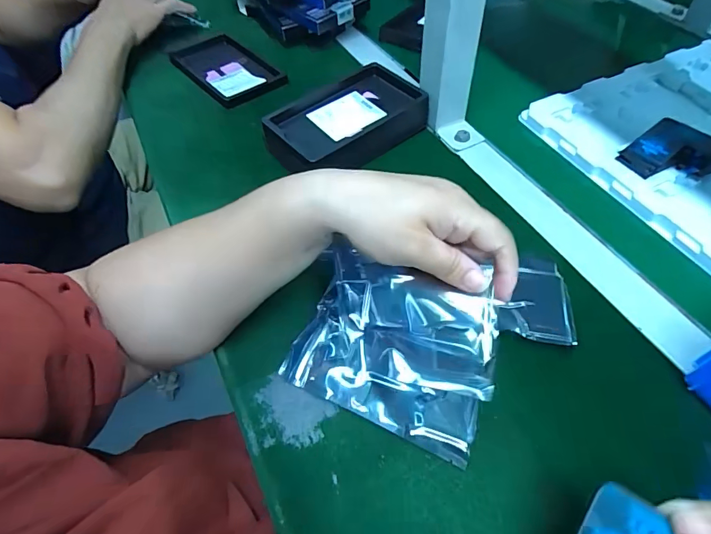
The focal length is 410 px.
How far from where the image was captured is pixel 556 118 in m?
0.473

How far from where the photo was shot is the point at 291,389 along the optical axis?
29.8 cm

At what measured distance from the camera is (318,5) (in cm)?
56.2

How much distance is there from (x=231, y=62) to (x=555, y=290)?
51.4 centimetres

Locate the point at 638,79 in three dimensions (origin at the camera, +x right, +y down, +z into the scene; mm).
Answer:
(351, -233, 508)

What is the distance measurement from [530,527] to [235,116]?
19.51 inches

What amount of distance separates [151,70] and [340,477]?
55.3 cm

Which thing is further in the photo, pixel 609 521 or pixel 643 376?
pixel 643 376

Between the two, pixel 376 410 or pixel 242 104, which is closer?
pixel 376 410

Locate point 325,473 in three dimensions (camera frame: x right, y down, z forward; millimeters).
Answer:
(-19, 133, 264)

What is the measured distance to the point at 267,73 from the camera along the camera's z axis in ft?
1.811

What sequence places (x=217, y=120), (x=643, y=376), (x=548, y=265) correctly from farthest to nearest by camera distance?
(x=217, y=120), (x=548, y=265), (x=643, y=376)

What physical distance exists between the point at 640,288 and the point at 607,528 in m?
0.219

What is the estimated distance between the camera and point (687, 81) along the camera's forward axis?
0.503 m

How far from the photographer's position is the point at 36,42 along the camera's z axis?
0.766m

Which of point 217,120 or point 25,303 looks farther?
point 217,120

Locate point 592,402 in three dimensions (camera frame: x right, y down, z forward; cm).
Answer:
(16.5, 9.5, 28.1)

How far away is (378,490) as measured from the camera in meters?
0.257

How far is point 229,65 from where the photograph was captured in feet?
1.892

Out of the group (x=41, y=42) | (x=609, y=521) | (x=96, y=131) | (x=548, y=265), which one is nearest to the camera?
(x=609, y=521)

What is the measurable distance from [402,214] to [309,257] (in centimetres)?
8.0

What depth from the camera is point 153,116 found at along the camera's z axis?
51.5cm

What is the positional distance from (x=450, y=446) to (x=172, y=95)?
1.694 ft
